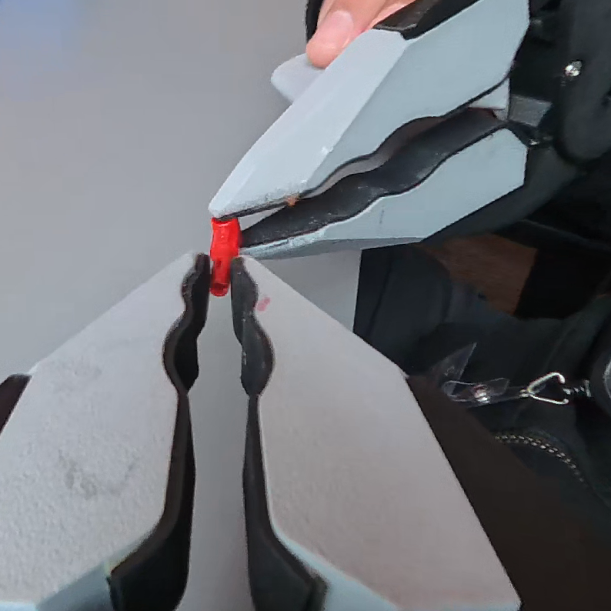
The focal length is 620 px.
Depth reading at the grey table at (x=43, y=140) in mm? 267
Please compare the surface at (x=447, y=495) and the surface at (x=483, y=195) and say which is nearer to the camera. surface at (x=447, y=495)
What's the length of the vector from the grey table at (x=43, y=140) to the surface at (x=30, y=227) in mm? 57
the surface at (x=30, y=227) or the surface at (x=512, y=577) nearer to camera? surface at (x=512, y=577)
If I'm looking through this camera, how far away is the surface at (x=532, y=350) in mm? 285
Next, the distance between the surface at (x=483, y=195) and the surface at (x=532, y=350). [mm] 106
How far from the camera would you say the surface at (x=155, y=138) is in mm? 290
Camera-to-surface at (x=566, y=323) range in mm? 301
